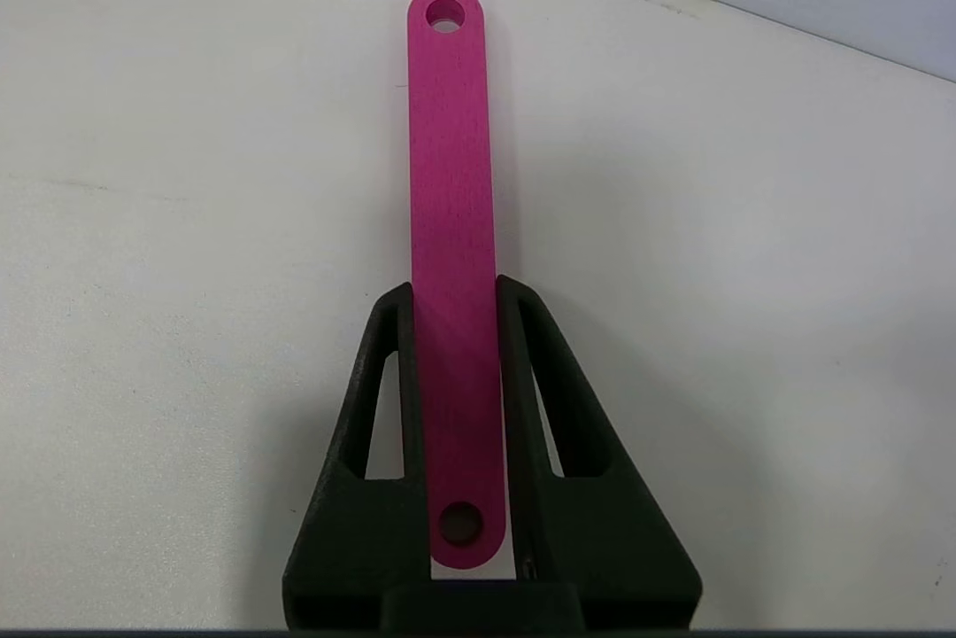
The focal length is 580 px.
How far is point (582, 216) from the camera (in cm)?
13.0
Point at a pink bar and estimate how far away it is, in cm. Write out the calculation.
Pixel: (452, 221)
Edges: (411, 289), (496, 285)
Size in the image = √((496 - 411)² + (289 - 285)²) = 85 px
True size ≈ 1.8 cm
Distance = focal length × true size / size in the image = 580 × 1.8 / 85 = 12.3 cm
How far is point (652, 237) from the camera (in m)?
0.13
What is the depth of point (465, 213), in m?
0.12
